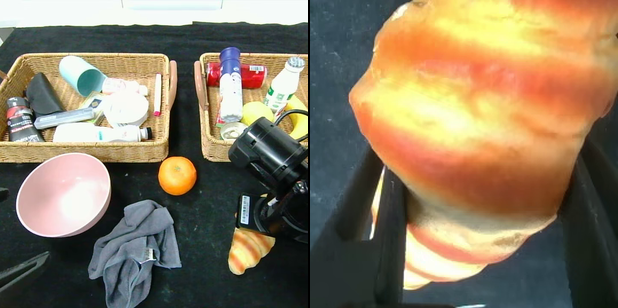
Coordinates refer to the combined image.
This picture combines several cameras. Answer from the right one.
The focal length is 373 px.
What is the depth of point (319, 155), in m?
0.142
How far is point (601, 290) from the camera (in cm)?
8.7
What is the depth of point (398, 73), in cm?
10.1
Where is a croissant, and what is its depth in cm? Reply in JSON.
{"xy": [493, 103], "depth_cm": 9.3}
